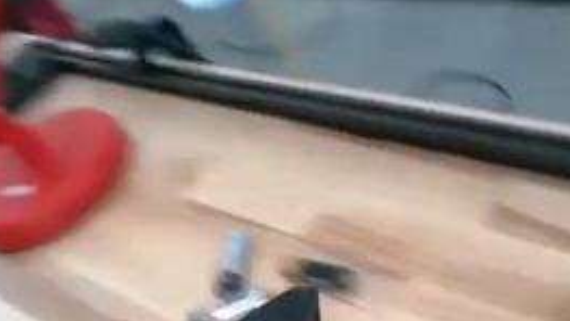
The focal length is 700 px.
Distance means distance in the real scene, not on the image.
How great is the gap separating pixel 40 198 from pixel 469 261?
360 mm

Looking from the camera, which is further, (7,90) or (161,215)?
(7,90)

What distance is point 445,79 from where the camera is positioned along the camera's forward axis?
182.9 cm

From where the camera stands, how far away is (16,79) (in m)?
0.802

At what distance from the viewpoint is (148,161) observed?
24.41 inches

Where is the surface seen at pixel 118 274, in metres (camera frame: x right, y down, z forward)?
(-0.117, 0.083, 0.529)

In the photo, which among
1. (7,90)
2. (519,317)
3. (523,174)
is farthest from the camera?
(7,90)

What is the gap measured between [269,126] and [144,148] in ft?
0.406

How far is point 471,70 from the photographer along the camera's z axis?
5.942 feet

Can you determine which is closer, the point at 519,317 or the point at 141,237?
the point at 519,317

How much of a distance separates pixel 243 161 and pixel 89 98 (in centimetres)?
25.4

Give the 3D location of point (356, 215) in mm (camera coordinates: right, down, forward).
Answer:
(49, 37, 467)

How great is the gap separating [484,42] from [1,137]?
4.943 feet

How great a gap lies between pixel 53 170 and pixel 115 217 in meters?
0.079

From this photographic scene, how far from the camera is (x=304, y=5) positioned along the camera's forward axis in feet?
7.955

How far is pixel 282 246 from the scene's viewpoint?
47.7cm

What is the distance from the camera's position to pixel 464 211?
427mm

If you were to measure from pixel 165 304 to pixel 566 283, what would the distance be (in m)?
0.264

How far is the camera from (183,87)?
0.671 meters

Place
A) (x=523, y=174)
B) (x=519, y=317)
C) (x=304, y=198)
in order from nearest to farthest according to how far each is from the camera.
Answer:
(x=519, y=317), (x=523, y=174), (x=304, y=198)

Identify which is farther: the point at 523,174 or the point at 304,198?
the point at 304,198

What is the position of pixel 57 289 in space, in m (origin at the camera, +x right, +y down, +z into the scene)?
(-0.163, 0.096, 0.547)

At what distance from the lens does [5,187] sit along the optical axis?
0.629 meters
